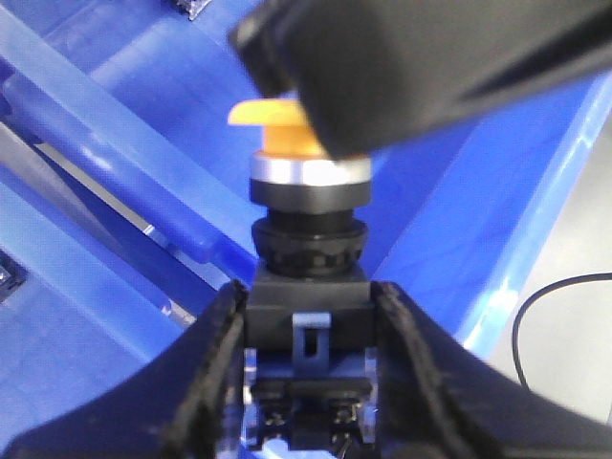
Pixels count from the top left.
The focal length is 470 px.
The surface at (288, 394) and the surface at (90, 299): how much farther off is the second one?
1: 51mm
2: 164mm
3: 91mm
=> 1
What distance separates the surface at (392, 79) from the camera?
1: 86mm
2: 29mm
3: 50mm
=> 1
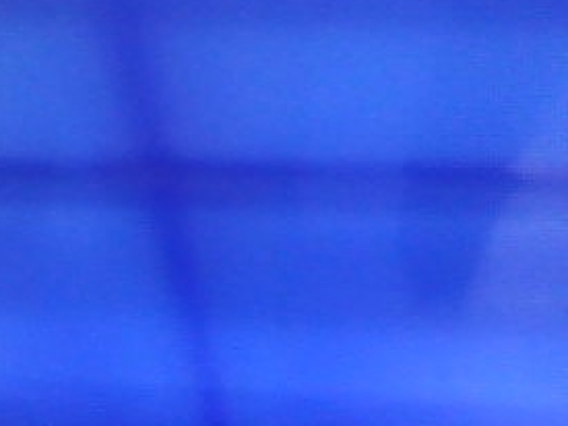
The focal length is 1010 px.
The surface at (438, 116) and the surface at (275, 418): how much farther off is the second one?
1: 107mm
2: 71mm
3: 162mm
4: 47mm
=> 2
What distance separates the surface at (350, 44) from the camera?
1: 130mm
2: 66mm
=> 2
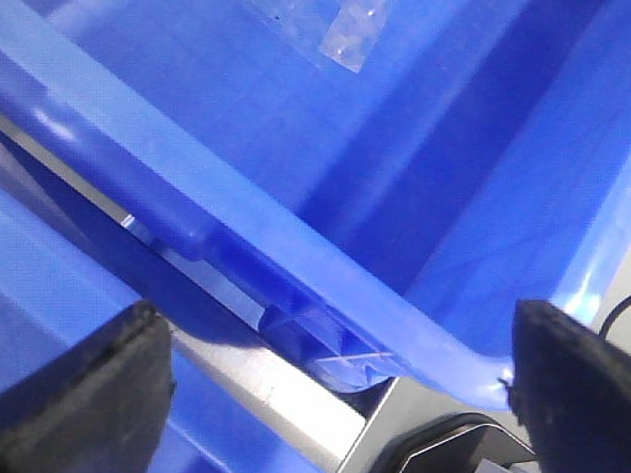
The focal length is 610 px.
The surface at (20, 233) and the surface at (201, 74): how much farther off is the second one?
1: 183mm
2: 354mm
=> 1
What distance separates the surface at (298, 206) from the camera?
1: 335mm
2: 92mm
3: 176mm
=> 1
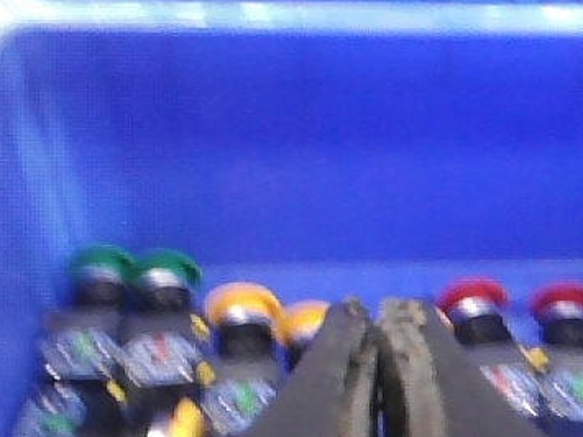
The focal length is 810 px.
The surface at (307, 18) and the surface at (516, 311): how much farther off is the second one?
1: 72mm
2: 34mm
=> 1
What distance separates the surface at (130, 105) from the camera?
1: 587mm
2: 391mm
=> 2
